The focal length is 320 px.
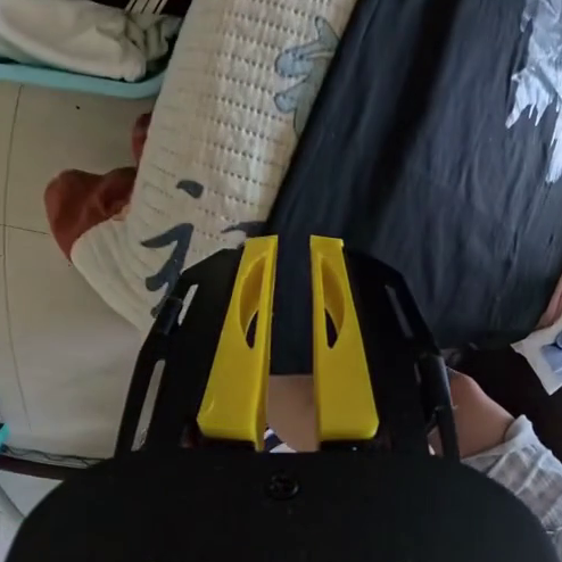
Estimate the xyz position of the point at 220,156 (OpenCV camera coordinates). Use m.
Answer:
(-0.033, -0.065, 0.158)

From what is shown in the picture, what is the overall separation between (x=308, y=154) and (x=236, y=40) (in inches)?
2.89

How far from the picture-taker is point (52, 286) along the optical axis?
0.567m

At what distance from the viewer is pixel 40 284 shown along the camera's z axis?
554mm

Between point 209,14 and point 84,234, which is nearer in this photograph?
point 209,14

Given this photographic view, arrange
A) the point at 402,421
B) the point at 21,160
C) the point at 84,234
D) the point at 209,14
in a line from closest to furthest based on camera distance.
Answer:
the point at 402,421 → the point at 209,14 → the point at 84,234 → the point at 21,160

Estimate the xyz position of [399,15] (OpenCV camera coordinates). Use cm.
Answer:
(7.0, -15.4, 13.7)

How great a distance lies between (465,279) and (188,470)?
0.293 meters

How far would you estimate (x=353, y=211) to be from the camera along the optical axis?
186 millimetres

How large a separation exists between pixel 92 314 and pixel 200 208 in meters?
0.601

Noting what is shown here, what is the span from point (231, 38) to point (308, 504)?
187mm

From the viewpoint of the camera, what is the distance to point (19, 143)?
0.412 m

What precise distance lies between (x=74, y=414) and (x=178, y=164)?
90.3 centimetres

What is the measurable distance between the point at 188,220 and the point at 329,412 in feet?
0.453

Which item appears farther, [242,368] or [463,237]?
[463,237]

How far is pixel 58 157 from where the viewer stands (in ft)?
1.479

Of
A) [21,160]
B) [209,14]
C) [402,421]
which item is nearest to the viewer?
[402,421]

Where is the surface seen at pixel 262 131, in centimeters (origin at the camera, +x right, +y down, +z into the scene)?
(-1.0, -7.7, 15.4)

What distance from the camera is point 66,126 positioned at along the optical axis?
43.0 cm

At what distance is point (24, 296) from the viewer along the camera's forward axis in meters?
0.551

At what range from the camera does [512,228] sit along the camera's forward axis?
0.268m

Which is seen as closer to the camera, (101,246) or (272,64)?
(272,64)

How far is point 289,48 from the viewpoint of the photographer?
13.7 centimetres
